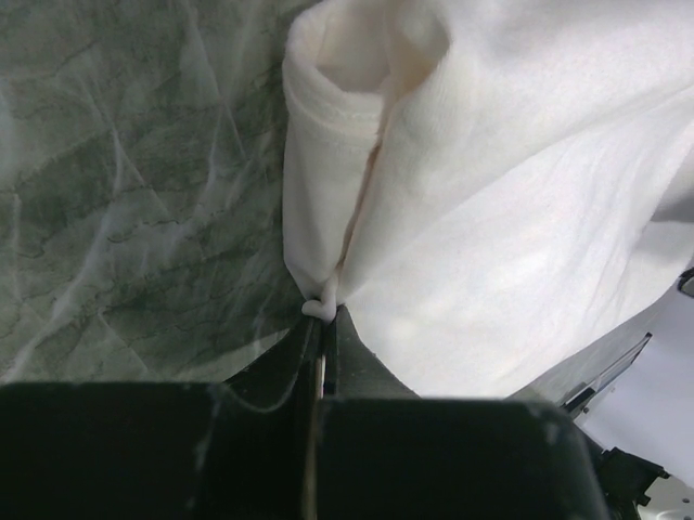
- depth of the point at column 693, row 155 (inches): 8.6
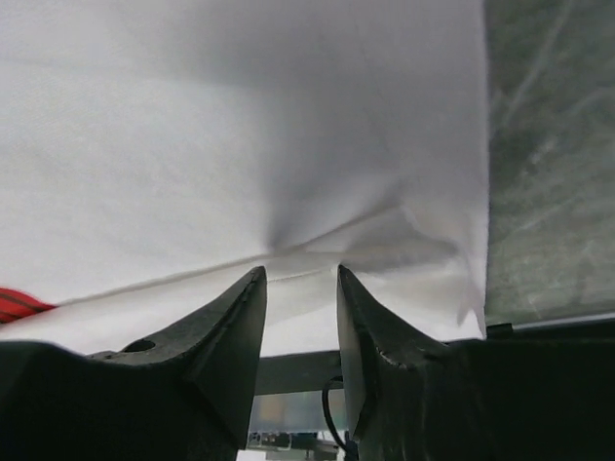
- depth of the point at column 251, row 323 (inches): 4.8
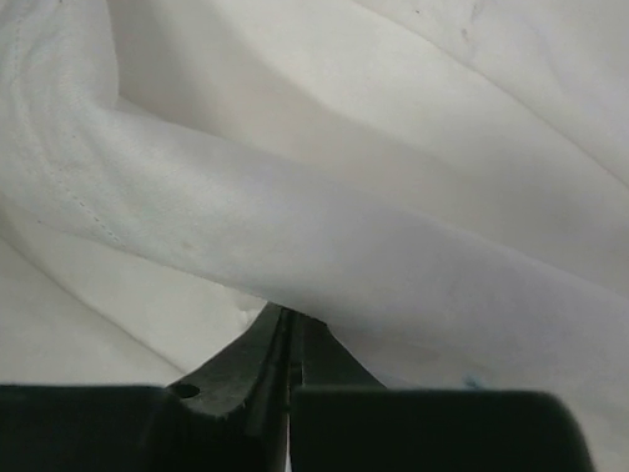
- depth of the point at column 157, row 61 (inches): 5.6
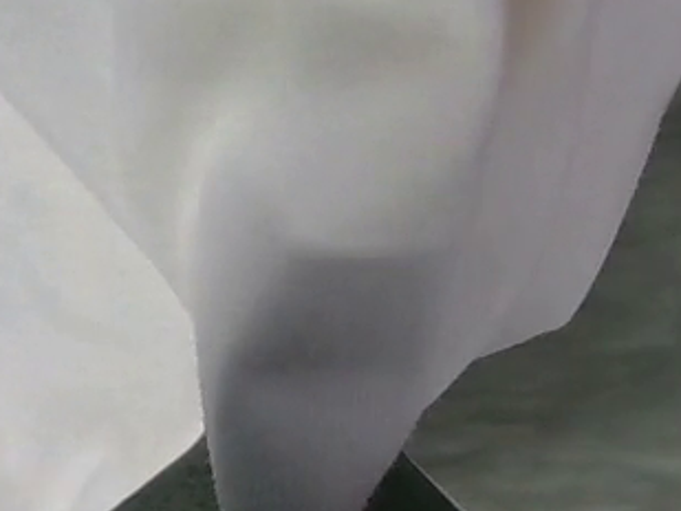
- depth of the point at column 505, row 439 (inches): 9.5
